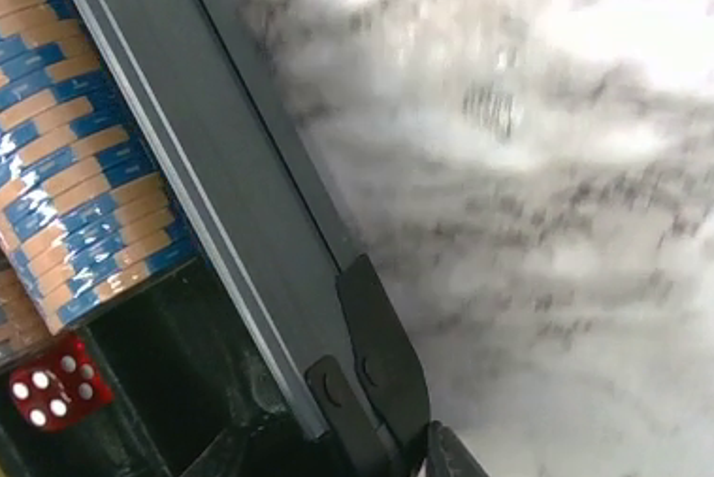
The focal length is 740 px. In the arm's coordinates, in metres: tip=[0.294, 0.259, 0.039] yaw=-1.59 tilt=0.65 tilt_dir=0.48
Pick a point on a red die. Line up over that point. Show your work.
Red die: pixel (59, 389)
Spot straight below the gripper: (348, 445)
Offset right in the picture ~ -0.075 m
Offset up in the picture ~ 0.003 m
Picture right, in the arm's axes = (cos(yaw), sin(yaw)) = (cos(-1.59), sin(-1.59)) = (-0.019, -1.000)
Picture up, in the arm's axes = (-sin(yaw), cos(yaw)) = (1.000, -0.019)
Move = offset right * picture right + offset up * picture up = -0.075 * (-0.019, -1.000) + 0.003 * (1.000, -0.019) = (0.004, 0.075) m
Target = tip + move = (0.294, 0.259) + (0.004, 0.075) = (0.298, 0.334) m
Length of the move = sqrt(0.004**2 + 0.075**2) = 0.075 m
Lined up already (within 0.02 m)? 0.075 >= 0.02, so no
